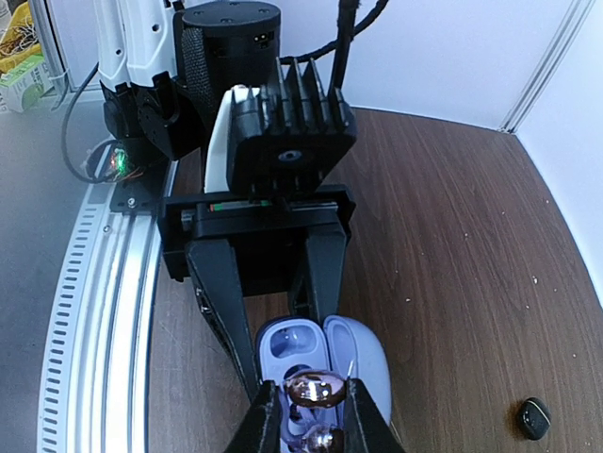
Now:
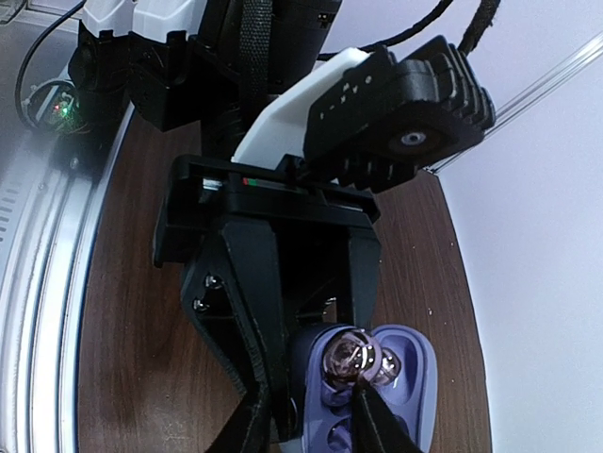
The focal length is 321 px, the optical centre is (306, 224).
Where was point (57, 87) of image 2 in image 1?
[109, 145]
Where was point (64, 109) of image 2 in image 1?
[119, 162]
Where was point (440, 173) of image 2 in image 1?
[518, 131]
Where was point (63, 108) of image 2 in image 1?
[118, 161]
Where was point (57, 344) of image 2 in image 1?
[129, 363]
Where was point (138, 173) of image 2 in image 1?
hidden
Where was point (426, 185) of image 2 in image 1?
[504, 147]
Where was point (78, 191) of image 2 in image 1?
[140, 225]
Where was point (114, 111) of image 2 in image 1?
[158, 150]
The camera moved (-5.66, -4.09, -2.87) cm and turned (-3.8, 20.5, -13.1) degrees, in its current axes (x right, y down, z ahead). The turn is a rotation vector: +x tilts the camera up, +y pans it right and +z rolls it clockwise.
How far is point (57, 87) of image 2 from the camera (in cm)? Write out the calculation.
Match in image 1: (109, 145)
Lens distortion: too large to triangulate
Depth by eye ≈ 31.5 cm
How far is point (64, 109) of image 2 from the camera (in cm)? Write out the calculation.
Match in image 1: (119, 162)
Lens distortion: too large to triangulate
Depth by eye ≈ 31.2 cm
